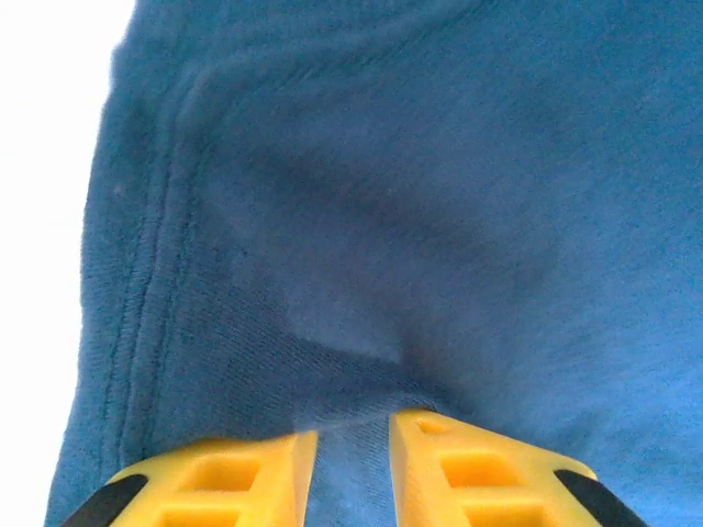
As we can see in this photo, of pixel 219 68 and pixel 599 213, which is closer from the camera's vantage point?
pixel 219 68

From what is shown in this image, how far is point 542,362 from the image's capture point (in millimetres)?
99

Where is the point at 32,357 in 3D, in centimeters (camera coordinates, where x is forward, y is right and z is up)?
(8.0, -5.9, -1.7)

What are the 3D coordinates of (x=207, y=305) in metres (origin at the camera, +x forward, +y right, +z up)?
(0.080, -0.026, -0.008)

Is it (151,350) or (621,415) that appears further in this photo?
(621,415)

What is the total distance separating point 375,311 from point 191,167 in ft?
0.146

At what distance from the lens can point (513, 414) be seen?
0.102 meters

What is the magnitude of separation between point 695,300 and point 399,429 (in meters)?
0.077

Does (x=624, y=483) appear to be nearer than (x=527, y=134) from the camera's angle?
No

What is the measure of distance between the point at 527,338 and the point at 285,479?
62mm

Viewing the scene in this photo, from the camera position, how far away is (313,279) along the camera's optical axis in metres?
0.084

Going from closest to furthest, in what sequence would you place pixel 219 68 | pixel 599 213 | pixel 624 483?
pixel 219 68
pixel 599 213
pixel 624 483

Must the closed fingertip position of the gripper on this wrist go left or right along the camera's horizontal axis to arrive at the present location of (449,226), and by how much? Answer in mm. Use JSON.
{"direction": "right", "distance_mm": 20}

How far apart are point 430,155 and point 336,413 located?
0.055 metres

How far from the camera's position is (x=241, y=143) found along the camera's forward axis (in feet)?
0.249

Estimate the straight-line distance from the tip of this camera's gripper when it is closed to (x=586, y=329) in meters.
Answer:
0.059

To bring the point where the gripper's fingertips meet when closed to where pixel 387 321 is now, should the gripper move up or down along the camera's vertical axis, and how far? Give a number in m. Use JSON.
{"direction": "up", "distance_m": 0.023}

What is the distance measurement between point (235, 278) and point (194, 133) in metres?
0.026

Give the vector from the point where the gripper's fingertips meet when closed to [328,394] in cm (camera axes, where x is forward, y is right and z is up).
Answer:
(-0.5, -0.4, 0.9)

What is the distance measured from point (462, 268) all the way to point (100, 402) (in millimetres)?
75

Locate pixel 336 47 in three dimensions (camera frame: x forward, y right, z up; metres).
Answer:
(0.073, -0.001, 0.037)

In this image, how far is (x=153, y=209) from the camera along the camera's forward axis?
74 mm

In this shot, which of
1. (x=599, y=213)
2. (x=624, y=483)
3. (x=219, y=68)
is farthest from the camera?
(x=624, y=483)

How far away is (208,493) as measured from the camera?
5.9 centimetres

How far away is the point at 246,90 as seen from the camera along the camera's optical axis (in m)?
0.074

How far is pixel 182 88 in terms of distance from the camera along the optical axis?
7.0 cm

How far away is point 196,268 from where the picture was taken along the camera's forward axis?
7.8 centimetres
